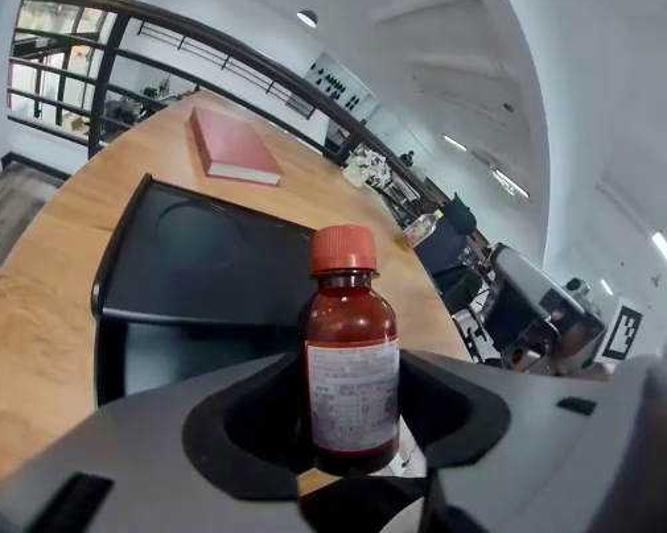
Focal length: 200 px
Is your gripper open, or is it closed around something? Closed around a bottle
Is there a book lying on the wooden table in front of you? Yes
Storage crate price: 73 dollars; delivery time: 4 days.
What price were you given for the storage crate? 73 dollars
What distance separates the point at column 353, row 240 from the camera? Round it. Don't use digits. Nine centimetres
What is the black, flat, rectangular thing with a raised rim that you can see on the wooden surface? It looks like a black plastic tray.
